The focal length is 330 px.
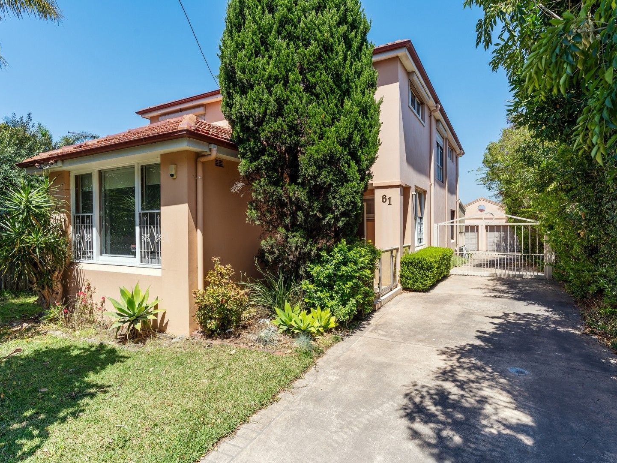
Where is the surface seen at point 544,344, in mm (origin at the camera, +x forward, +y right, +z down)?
(6640, 4567, 2178)

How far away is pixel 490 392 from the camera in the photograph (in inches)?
186

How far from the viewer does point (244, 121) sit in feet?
22.1

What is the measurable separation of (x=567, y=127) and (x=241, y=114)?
6.28 meters

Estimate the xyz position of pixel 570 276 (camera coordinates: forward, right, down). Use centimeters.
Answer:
(992, 756, 130)

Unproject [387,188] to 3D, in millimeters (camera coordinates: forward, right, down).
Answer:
(10907, 2523, -1381)

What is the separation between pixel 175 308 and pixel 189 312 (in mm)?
376

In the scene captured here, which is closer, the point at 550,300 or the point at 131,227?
the point at 131,227

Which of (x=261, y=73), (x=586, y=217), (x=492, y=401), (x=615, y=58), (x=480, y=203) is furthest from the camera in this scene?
(x=480, y=203)

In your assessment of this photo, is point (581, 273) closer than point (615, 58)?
No

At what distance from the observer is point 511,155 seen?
2244 cm

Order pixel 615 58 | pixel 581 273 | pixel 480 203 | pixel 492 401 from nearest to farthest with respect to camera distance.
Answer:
pixel 615 58 < pixel 492 401 < pixel 581 273 < pixel 480 203

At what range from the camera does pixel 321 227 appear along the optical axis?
7055mm

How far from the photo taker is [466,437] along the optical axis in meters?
3.72

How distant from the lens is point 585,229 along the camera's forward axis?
26.4 feet

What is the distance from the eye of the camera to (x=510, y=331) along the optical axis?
7.44m

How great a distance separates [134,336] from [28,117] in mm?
20696

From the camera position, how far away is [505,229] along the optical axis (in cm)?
2667

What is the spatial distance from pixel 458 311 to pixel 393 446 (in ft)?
20.8

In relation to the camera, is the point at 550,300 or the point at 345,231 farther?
the point at 550,300

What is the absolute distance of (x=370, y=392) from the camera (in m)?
4.70

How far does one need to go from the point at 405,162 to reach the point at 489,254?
14007 mm

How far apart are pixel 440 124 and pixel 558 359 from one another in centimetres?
1414
